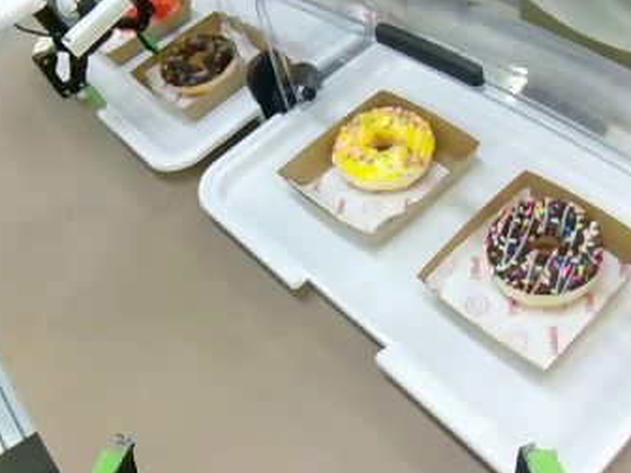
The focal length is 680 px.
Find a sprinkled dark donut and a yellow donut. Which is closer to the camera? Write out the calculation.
Sprinkled dark donut: at (198, 59), depth ≈ 78.8 cm
Yellow donut: at (385, 147), depth ≈ 62.5 cm
Depths: 62.5 < 78.8
Closer to the camera: yellow donut
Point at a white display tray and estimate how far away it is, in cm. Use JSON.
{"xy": [581, 410], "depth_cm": 44.7}
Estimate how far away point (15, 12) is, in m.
0.606
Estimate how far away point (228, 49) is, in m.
0.788
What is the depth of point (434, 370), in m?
0.498
